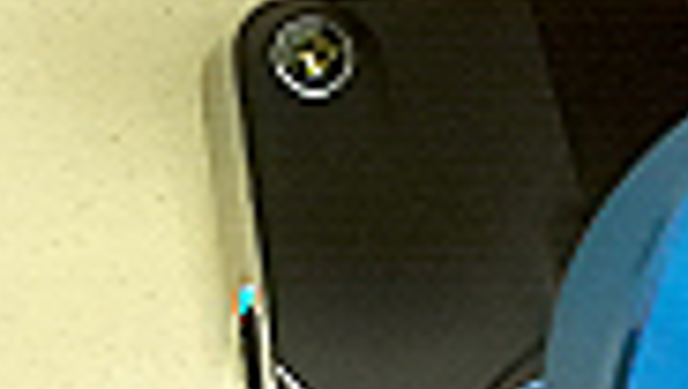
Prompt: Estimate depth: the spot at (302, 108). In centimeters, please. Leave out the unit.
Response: 46

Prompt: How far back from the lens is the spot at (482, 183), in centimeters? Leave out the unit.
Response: 46

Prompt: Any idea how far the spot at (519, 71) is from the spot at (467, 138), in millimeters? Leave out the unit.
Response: 67

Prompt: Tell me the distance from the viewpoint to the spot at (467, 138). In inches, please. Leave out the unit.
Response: 18

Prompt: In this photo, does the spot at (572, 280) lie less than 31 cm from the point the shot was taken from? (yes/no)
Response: yes

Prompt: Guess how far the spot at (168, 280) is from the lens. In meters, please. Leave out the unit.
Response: 0.74

